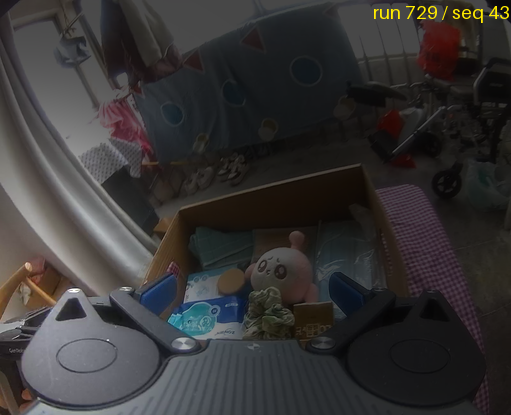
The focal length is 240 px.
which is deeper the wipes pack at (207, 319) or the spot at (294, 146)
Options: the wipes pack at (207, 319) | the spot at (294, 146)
the spot at (294, 146)
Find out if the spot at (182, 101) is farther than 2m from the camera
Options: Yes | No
No
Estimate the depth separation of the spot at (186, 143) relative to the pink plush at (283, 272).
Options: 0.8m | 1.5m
1.5m
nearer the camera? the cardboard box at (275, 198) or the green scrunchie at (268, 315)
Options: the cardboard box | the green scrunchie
the green scrunchie
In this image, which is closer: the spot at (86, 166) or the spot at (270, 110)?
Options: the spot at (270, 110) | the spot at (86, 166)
the spot at (86, 166)
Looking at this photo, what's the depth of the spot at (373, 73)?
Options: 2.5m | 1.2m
1.2m
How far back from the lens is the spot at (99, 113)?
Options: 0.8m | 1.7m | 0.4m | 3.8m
1.7m
